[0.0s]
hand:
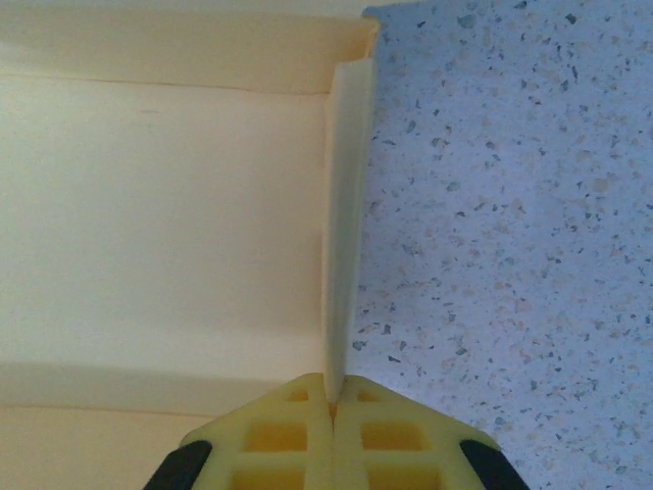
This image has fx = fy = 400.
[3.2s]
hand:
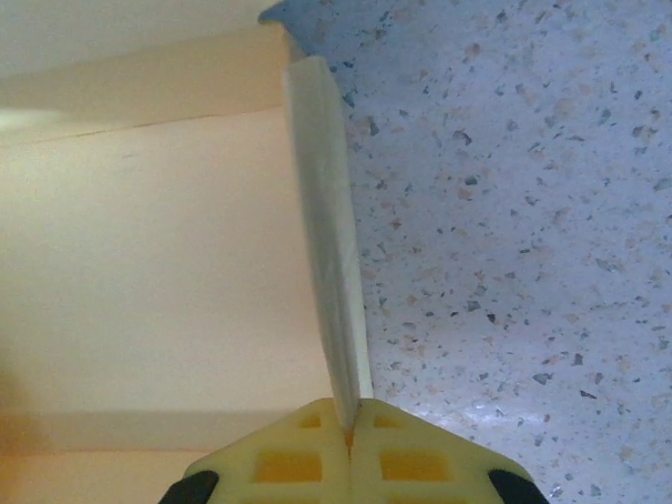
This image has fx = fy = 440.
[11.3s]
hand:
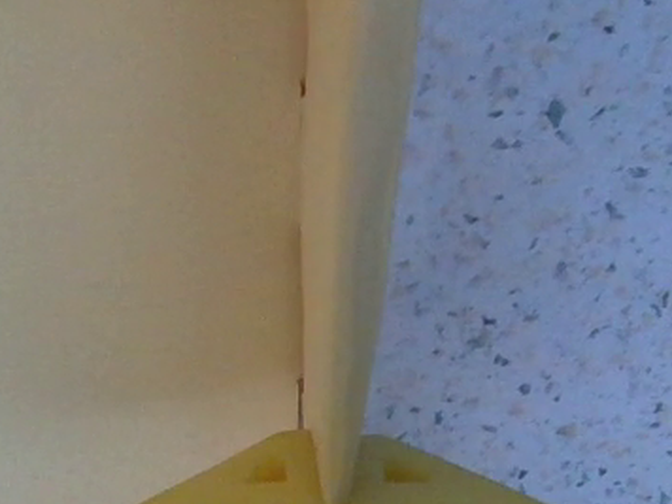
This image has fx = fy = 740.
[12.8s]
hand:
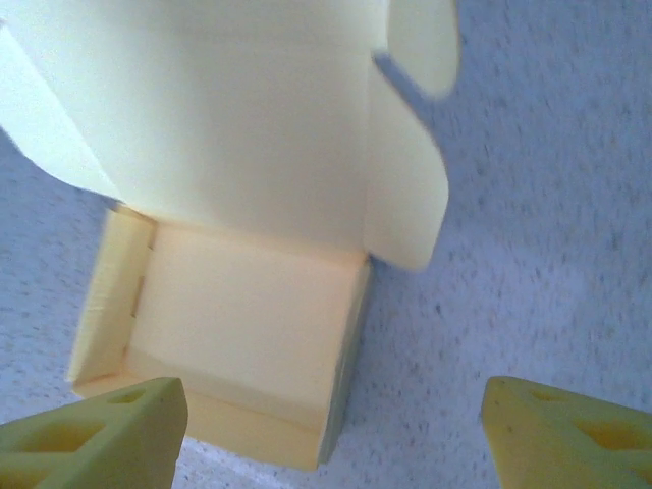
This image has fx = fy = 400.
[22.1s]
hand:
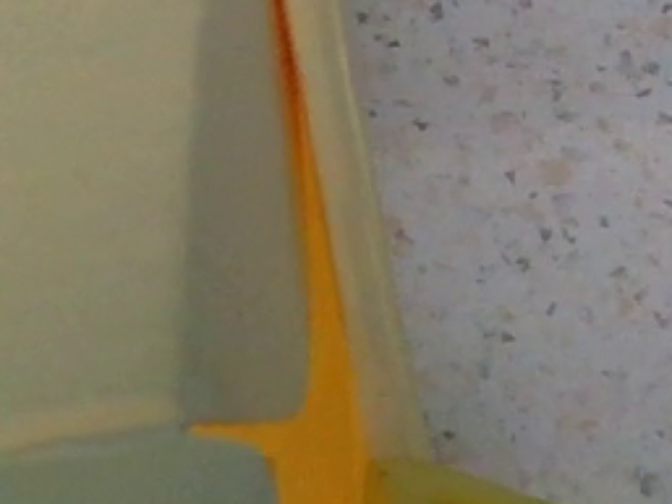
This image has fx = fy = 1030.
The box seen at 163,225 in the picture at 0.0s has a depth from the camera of 11 centimeters.
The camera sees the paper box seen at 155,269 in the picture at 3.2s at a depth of 12 centimeters.
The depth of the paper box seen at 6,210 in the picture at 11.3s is 9 centimeters.
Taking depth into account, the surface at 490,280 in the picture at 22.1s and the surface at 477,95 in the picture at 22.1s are 3 centimeters apart.
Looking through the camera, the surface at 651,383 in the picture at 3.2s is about 11 centimeters away.
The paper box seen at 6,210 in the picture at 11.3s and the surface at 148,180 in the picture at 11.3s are 2 centimeters apart.
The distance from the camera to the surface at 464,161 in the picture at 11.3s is 11 centimeters.
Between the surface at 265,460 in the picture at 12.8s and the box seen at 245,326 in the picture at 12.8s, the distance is 8 centimeters.
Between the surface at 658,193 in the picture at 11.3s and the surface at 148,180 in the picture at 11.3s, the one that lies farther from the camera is the surface at 658,193 in the picture at 11.3s.
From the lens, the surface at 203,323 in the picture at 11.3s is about 10 centimeters away.
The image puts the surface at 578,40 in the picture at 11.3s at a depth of 11 centimeters.
